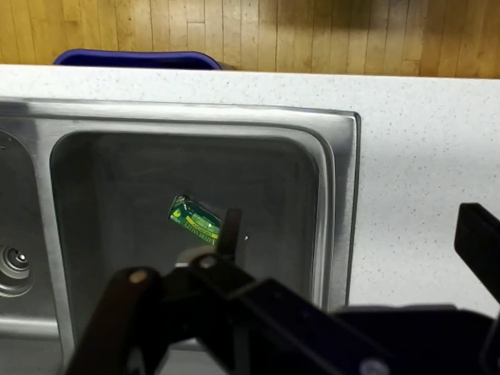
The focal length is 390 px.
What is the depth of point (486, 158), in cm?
48.2
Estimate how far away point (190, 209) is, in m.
0.657
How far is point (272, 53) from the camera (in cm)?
130.9
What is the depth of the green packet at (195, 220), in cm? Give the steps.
Physical size ~ 4.6 cm
Opposite edges: (189, 230), (203, 208)
Size in the image = sqrt((203 - 189)**2 + (230 - 208)**2) = 26 px
Depth = focal length * physical size / size in the image = 390 * 4.6 / 26 = 69.0 cm
